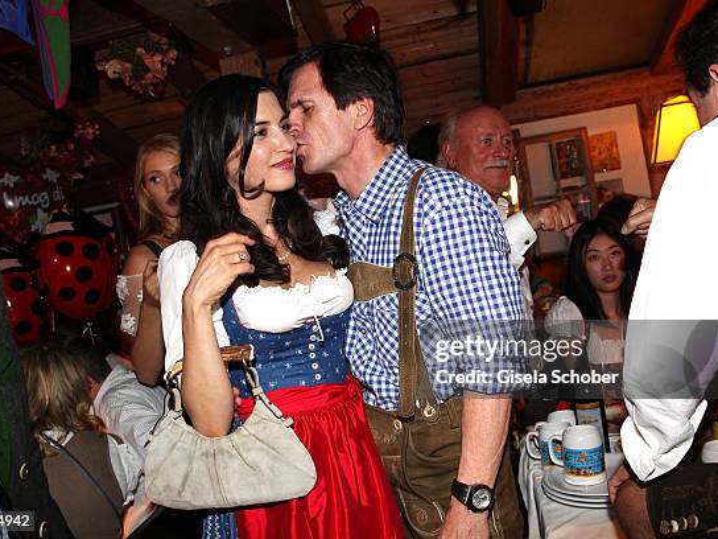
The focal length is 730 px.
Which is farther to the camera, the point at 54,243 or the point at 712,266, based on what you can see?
the point at 54,243

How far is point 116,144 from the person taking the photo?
637 centimetres

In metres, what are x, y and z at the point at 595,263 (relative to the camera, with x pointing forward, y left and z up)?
(4.03, -1.31, 0.03)

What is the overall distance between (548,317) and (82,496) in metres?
2.66

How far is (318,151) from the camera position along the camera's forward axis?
6.19 ft

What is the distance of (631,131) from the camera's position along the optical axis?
6.72 m

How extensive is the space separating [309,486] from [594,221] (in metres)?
3.08

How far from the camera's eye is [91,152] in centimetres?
563

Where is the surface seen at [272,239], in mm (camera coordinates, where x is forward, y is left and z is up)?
(1910, 228, 78)

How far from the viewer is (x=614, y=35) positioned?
5.85 meters

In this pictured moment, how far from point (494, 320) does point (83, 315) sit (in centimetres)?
367

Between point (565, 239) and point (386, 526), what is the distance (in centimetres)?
525

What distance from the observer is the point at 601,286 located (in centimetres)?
404

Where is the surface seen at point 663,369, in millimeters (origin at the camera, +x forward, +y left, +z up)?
(1390, -578, -189)

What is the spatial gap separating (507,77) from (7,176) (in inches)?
152

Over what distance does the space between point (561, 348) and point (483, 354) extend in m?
0.40

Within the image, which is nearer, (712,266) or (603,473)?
(712,266)

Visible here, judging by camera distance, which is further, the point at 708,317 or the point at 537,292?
the point at 537,292

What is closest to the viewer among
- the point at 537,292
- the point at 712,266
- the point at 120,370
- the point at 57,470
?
the point at 712,266

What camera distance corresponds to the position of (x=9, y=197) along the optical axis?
16.9ft

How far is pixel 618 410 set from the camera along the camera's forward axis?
2.23 metres

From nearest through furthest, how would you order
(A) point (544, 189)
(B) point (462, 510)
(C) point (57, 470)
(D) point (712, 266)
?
1. (D) point (712, 266)
2. (B) point (462, 510)
3. (C) point (57, 470)
4. (A) point (544, 189)

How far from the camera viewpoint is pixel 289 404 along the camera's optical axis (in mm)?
1728
